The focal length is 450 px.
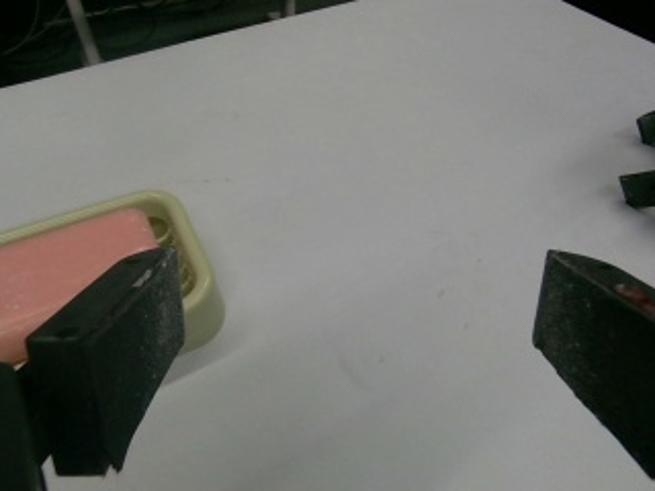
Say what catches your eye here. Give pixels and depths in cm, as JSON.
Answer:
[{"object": "dish", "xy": [199, 293], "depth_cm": 20.1}, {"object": "soap", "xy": [50, 271], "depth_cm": 18.6}]

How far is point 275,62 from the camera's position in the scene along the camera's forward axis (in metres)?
0.39

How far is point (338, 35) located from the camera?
42.5cm

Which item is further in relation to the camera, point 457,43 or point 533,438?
point 457,43

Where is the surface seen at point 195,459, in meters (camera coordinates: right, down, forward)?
(-0.056, 0.091, 0.188)

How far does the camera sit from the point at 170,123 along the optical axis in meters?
0.33

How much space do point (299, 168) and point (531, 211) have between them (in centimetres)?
15.6

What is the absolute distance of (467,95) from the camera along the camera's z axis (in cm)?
37.6

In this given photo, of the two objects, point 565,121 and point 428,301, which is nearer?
point 428,301

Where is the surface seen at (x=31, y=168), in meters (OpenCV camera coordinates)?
(-0.196, -0.051, 0.287)

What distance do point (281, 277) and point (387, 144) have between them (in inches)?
5.54

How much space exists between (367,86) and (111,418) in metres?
0.35

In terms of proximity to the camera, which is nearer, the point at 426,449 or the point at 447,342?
the point at 426,449

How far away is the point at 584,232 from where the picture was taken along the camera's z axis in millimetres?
286

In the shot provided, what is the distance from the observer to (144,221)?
210 millimetres

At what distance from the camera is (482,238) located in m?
0.28

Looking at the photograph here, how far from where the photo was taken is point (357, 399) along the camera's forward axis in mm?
209
